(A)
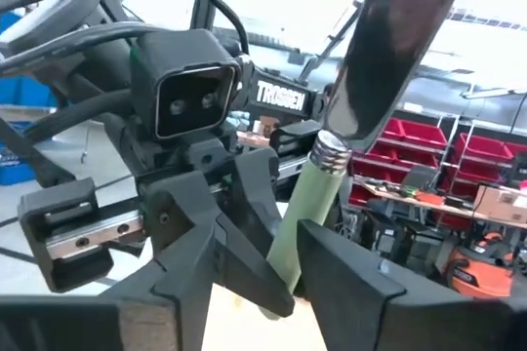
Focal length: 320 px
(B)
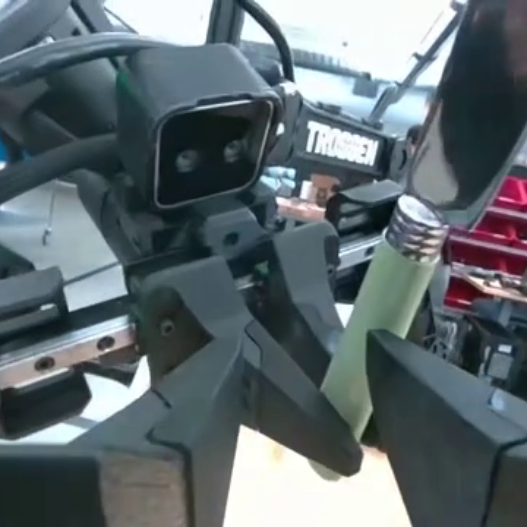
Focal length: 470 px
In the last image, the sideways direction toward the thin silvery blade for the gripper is right.
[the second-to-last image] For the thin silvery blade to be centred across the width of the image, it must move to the left.
